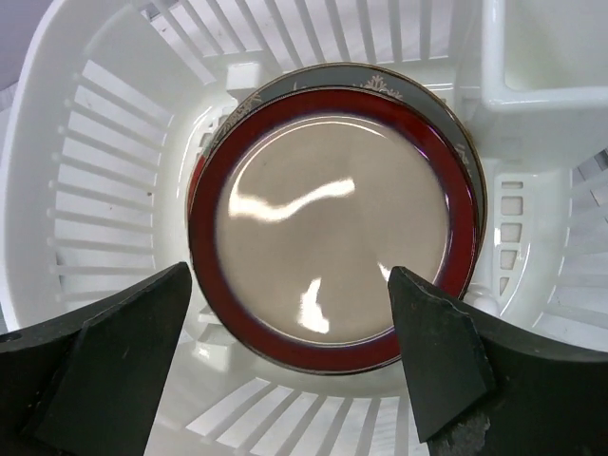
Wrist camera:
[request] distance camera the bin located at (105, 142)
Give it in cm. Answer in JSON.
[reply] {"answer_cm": 32.2}
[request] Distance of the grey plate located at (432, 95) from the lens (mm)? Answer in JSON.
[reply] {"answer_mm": 252}
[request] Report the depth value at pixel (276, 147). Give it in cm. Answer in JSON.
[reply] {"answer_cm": 27.3}
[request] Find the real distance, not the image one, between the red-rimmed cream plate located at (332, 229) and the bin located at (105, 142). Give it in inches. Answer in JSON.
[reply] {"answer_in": 8.5}
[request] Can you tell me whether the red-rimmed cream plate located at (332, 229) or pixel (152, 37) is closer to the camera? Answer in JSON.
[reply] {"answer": "red-rimmed cream plate located at (332, 229)"}
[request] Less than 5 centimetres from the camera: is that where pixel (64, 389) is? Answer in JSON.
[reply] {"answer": false}
